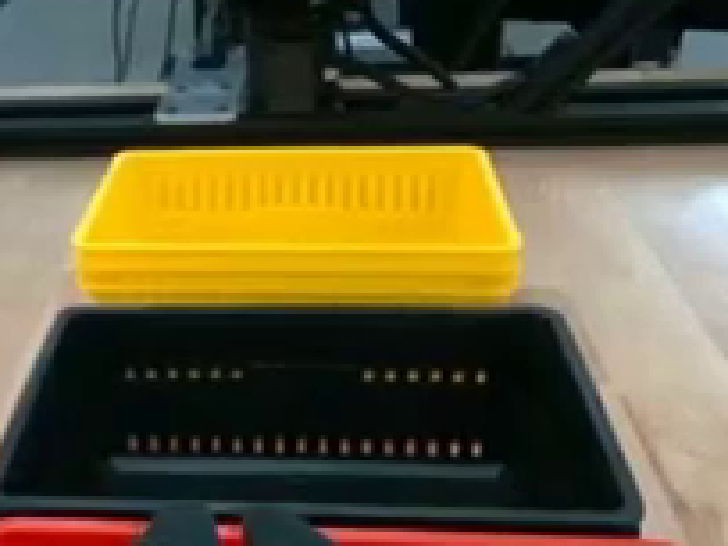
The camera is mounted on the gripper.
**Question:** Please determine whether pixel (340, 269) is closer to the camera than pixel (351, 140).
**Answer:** Yes

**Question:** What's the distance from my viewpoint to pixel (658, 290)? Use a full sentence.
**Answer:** The range from the camera to pixel (658, 290) is 54.5 centimeters.

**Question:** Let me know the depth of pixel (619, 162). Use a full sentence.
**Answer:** Relative to the camera, pixel (619, 162) sits at a depth of 71.4 centimeters.

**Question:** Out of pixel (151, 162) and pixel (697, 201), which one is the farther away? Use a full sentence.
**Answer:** In this photo, of pixel (151, 162) and pixel (697, 201), the more distant one is pixel (697, 201).

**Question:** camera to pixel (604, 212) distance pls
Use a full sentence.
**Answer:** Pixel (604, 212) lies at roughly 63.7 centimeters from the camera.

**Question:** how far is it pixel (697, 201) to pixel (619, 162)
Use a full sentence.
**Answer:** A string stretched from pixel (697, 201) to pixel (619, 162) would measure 7.0 centimeters.

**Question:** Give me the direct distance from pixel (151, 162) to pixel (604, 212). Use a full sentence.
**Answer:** Measured in 3D, the distance from pixel (151, 162) to pixel (604, 212) is 25.9 centimeters.

